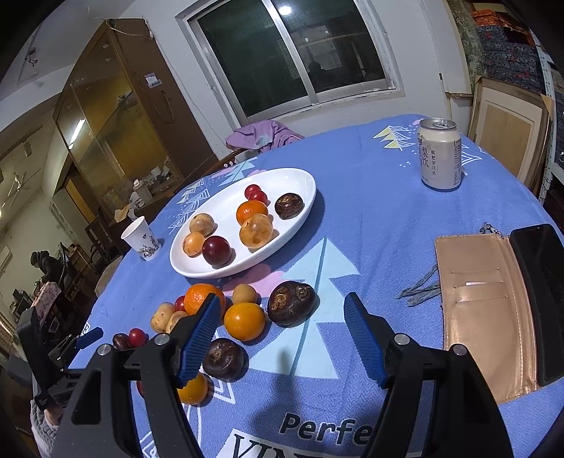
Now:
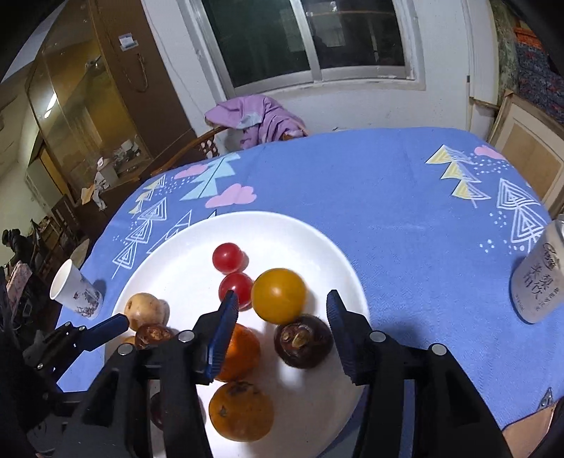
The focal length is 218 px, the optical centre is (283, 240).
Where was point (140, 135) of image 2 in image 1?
[172, 159]
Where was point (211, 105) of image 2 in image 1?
[229, 132]
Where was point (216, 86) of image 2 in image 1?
[232, 117]
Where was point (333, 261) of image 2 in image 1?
[302, 175]
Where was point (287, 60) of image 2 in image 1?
[287, 89]
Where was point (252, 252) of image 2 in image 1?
[265, 189]
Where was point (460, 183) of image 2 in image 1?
[393, 141]
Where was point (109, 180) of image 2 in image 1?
[144, 198]
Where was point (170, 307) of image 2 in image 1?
[218, 224]
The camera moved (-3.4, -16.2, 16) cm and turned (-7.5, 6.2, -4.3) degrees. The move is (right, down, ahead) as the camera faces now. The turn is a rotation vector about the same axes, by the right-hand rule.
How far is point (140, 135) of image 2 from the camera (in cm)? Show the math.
In image 1: (172, 159)
Lens distortion: too large to triangulate
Depth by eye: about 80.7 cm
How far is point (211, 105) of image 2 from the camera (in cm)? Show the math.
In image 1: (229, 132)
Lens distortion: too large to triangulate
Depth by eye: about 105.7 cm
